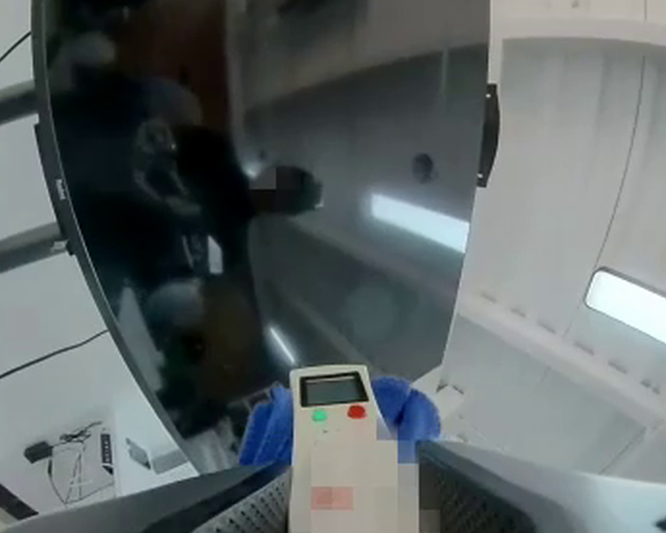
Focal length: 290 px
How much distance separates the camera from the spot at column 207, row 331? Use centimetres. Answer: 37.8cm.
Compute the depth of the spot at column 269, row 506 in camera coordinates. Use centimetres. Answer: 6.6cm.
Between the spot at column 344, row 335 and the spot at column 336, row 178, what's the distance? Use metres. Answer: 0.283m.
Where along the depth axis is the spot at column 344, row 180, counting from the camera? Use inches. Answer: 16.6in.
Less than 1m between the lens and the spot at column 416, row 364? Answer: Yep.
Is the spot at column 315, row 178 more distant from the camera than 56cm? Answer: Nope.
